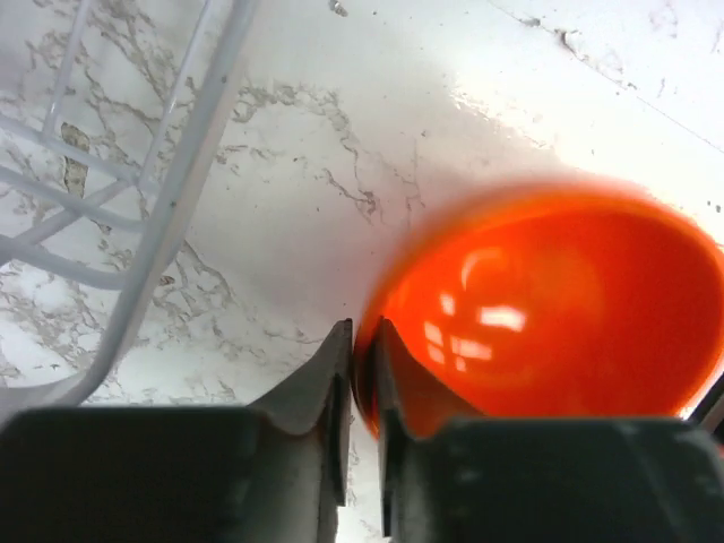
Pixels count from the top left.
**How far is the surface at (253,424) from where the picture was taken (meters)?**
I'd say 0.040 meters.

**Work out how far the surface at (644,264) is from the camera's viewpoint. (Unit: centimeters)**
It's roughly 15.8 centimeters from the lens.

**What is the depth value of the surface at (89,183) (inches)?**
The camera is 6.1 inches from the surface at (89,183).

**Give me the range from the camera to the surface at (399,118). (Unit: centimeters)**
Approximately 16.2 centimeters.

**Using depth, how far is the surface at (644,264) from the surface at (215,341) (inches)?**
That's roughly 6.5 inches.

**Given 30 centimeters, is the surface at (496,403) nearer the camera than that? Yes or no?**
yes

